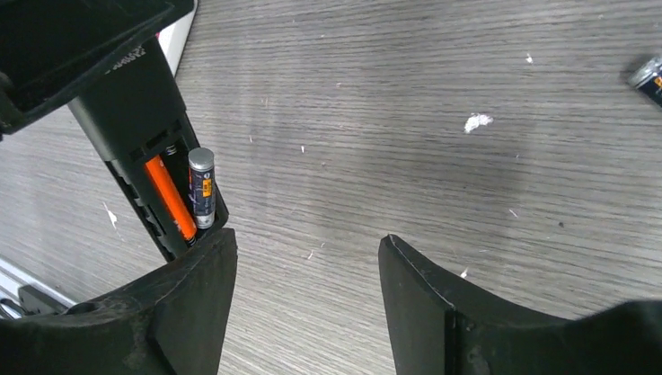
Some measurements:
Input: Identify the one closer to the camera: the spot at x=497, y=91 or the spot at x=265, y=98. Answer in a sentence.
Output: In the depth comparison of the spot at x=497, y=91 and the spot at x=265, y=98, the closer one is the spot at x=497, y=91.
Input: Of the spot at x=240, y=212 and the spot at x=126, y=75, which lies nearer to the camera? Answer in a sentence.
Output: Of the spot at x=240, y=212 and the spot at x=126, y=75, the lower depth value goes to the spot at x=126, y=75.
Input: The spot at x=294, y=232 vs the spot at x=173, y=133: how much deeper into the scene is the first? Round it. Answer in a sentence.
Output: Subtracting the depth of the spot at x=173, y=133 from that of the spot at x=294, y=232 gives 6 centimetres.
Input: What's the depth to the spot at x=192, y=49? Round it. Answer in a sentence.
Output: As far as I can tell, the spot at x=192, y=49 is 22 centimetres from the camera.
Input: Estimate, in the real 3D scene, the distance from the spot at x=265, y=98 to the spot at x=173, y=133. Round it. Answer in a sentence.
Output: The spot at x=265, y=98 and the spot at x=173, y=133 are 7 centimetres apart.
